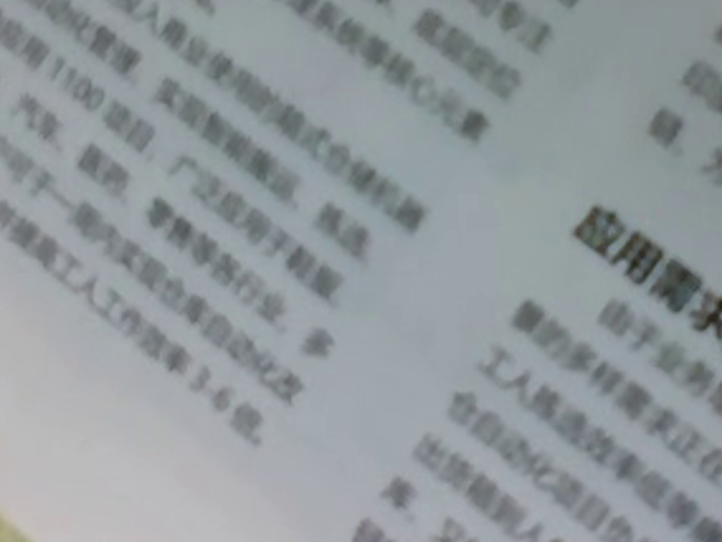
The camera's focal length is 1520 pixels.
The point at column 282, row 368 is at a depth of 0.15m.
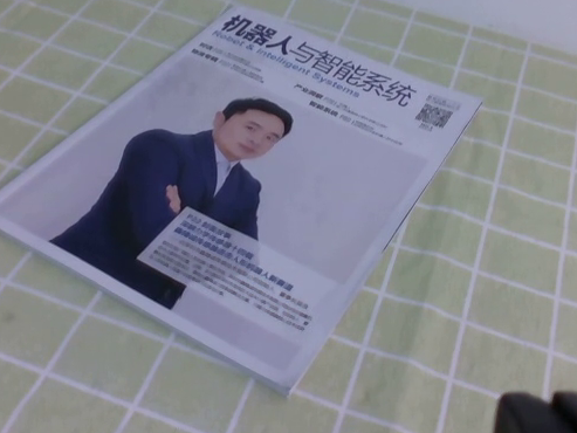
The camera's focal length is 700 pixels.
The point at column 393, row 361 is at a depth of 0.38m.
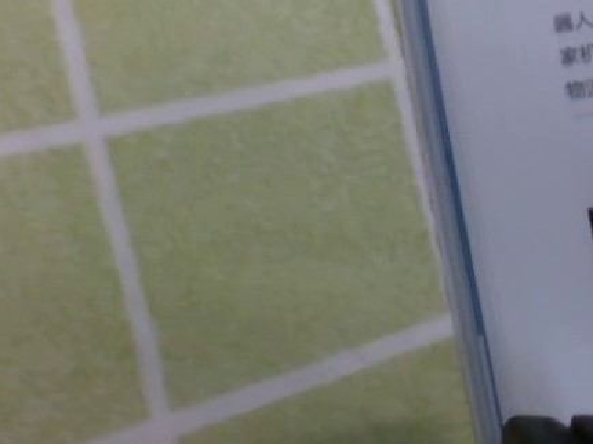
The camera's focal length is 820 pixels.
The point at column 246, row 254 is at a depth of 0.11m.
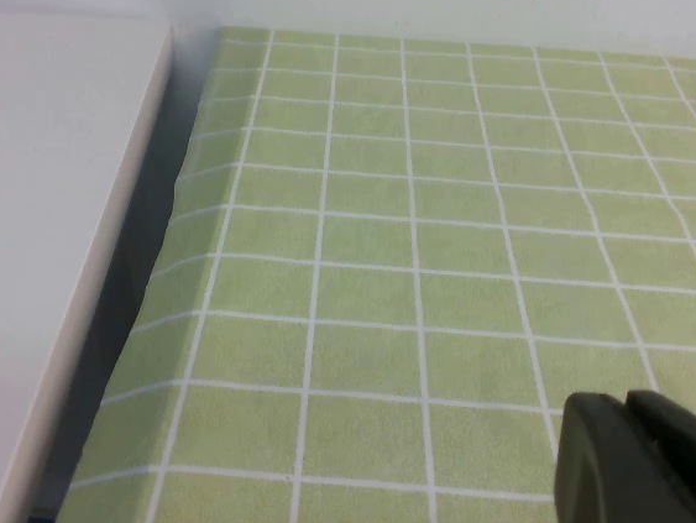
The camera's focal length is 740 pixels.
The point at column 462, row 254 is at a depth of 0.36m.
